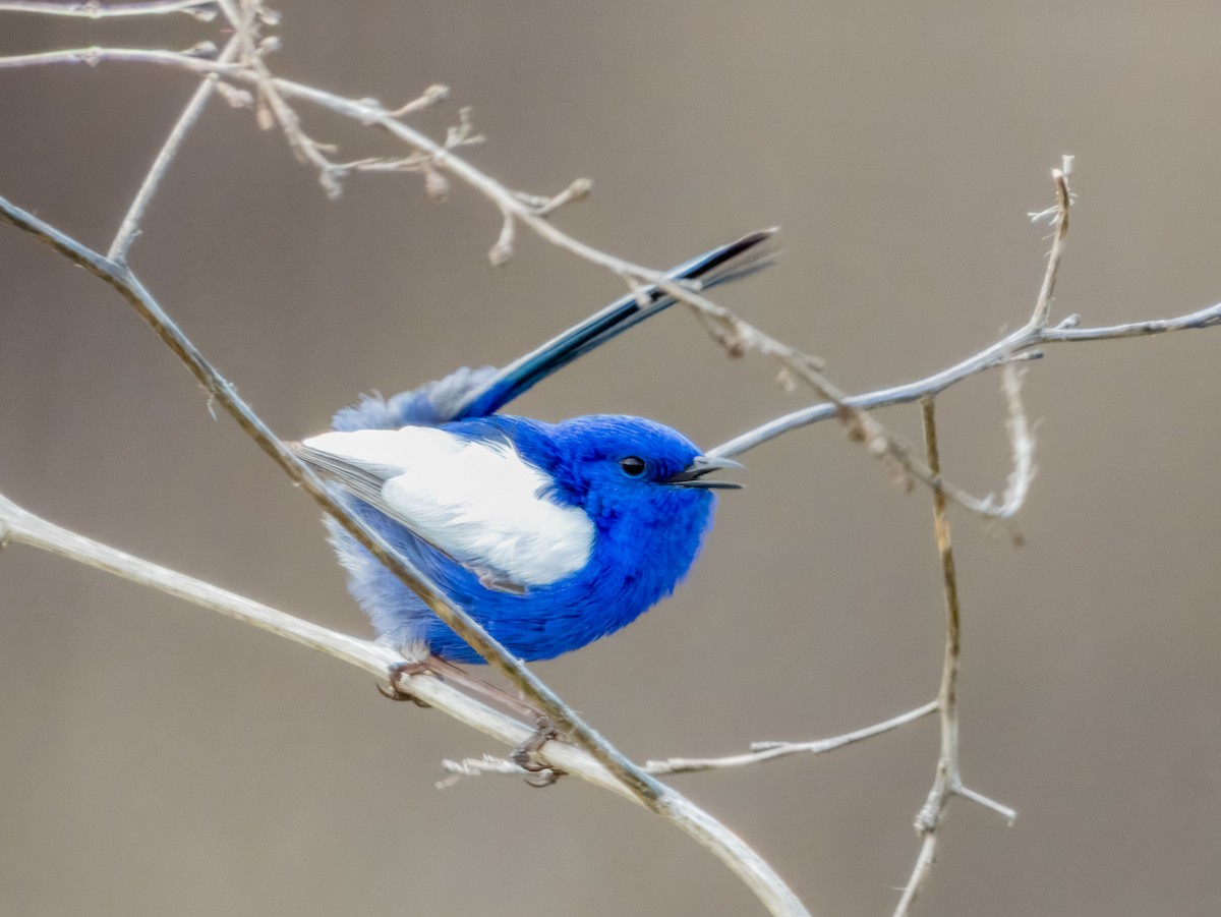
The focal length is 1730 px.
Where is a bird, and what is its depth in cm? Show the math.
Position in the image: (525, 494)
Opposite edges: (349, 578), (770, 259)
Apparent span = sqrt((770 - 349)^2 + (578 - 259)^2) = 528 px
Real span ≈ 7.1 cm
Depth = focal length * real span / apparent span = 1730 * 7.1 / 528 = 23.3 cm
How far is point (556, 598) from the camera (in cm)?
23.0
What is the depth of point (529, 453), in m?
0.241
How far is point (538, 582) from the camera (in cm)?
22.8
